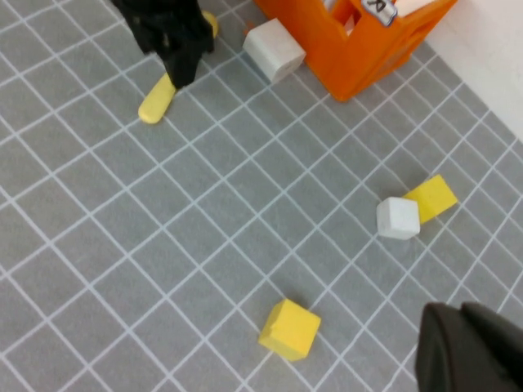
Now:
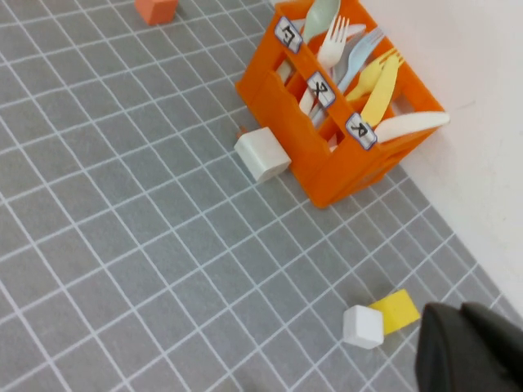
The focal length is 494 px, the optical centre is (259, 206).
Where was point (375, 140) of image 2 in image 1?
[395, 13]
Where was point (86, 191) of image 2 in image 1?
[95, 114]
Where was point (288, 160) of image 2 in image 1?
[303, 53]
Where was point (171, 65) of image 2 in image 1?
out of view
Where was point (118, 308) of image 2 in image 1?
[147, 228]
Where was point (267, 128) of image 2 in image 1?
[276, 19]
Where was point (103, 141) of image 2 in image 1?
[103, 59]
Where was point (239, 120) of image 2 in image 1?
[244, 15]
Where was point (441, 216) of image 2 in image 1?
[475, 92]
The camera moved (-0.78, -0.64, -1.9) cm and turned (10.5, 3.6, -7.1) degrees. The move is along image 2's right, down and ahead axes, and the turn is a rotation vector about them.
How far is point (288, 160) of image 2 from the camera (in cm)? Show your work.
Same point in image 1: (303, 53)
Lens distortion: small
Corrected for the turn = (303, 53) rotated by (-10.5, -3.6, 7.1) degrees = (283, 153)
Shift in y = 153 - 160 = -7 px, too small to triangulate
Depth ~ 57.2 cm
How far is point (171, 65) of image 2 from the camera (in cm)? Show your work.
Same point in image 1: out of view, so can't triangulate
Depth ~ 59.0 cm
